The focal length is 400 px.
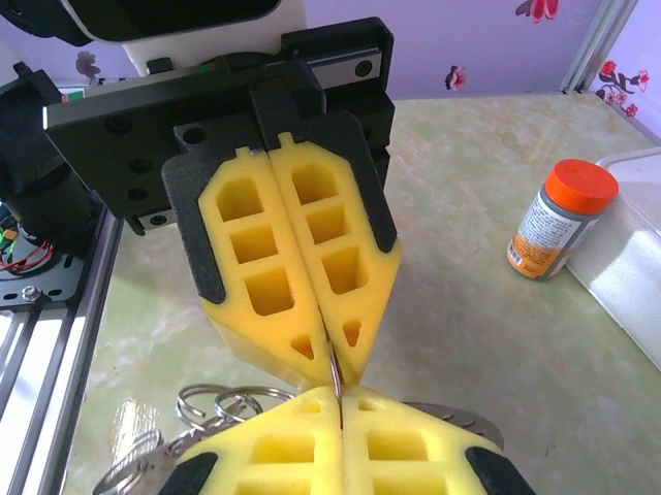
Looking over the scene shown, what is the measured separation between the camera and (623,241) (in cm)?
33.5

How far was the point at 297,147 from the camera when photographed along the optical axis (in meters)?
0.10

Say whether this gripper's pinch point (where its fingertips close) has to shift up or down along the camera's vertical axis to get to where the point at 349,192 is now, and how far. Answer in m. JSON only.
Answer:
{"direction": "up", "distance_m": 0.051}

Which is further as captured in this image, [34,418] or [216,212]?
[34,418]

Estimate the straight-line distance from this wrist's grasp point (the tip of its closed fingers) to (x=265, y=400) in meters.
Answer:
0.23

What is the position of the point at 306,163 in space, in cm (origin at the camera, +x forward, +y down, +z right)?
(10.3, -2.2, -0.7)

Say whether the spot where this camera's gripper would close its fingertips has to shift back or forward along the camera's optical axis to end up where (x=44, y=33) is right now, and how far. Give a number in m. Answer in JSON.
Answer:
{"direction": "forward", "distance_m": 0.088}

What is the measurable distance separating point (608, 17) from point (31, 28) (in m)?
0.79

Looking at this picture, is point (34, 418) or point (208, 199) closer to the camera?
point (208, 199)

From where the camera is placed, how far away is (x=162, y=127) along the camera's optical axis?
4.31 inches

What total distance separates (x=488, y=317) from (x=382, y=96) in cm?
27.6

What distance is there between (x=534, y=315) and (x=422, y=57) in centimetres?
48.3

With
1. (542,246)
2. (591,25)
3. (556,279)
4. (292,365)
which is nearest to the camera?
(292,365)

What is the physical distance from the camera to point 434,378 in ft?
1.05

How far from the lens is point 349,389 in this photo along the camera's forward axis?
8.8cm

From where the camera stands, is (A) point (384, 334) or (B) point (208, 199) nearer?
(B) point (208, 199)

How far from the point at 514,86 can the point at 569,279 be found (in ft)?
1.57

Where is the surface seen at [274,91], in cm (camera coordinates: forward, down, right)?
(10.7, -4.2, -1.6)

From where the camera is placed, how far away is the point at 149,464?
0.27 meters

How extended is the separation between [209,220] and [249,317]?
2.5cm

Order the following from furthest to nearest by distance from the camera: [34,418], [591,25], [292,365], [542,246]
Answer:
1. [591,25]
2. [542,246]
3. [34,418]
4. [292,365]

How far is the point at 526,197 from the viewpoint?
1.556 feet

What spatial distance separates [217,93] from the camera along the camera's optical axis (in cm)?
10.7

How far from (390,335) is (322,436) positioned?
0.929 feet

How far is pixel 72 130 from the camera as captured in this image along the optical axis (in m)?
0.10

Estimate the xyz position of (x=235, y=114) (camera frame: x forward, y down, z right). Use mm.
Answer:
(110, -37, -27)

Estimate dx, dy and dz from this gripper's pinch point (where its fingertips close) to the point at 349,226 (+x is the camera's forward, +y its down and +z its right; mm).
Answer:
(9, -42, 2)
